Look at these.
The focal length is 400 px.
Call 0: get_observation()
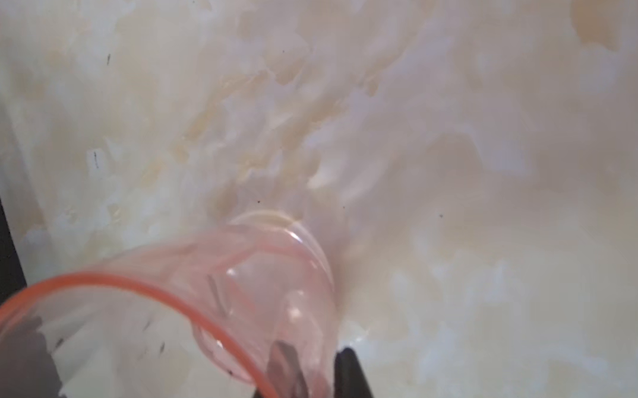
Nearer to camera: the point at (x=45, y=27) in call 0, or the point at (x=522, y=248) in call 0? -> point at (x=522, y=248) in call 0
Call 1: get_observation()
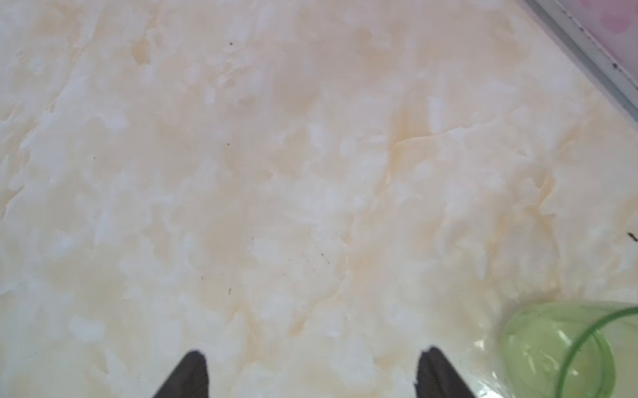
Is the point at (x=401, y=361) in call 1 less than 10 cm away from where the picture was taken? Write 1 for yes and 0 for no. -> 0
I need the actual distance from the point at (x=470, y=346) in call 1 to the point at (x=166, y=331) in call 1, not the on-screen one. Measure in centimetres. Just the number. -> 19
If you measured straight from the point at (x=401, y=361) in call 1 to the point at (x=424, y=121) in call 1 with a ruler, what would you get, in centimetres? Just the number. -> 15
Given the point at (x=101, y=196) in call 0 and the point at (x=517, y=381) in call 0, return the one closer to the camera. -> point at (x=517, y=381) in call 0
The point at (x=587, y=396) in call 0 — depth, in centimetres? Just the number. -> 14
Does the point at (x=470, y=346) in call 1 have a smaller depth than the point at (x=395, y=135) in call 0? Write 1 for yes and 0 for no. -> 0
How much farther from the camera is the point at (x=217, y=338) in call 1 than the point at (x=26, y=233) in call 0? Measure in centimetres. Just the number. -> 5
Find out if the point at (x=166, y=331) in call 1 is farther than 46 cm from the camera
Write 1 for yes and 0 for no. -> 0
